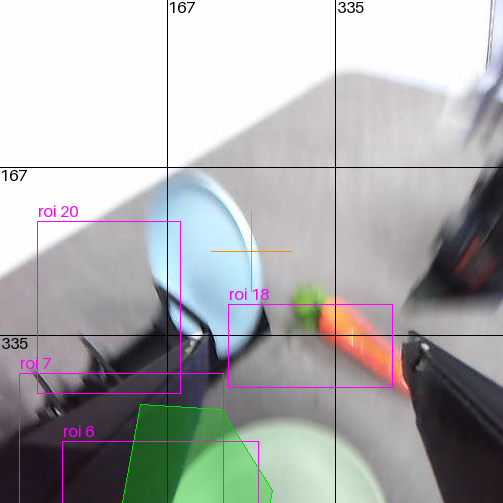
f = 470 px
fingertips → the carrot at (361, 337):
16 inches
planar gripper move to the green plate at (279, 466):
left by 1 inch and down by 11 inches
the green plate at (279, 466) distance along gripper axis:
10 inches
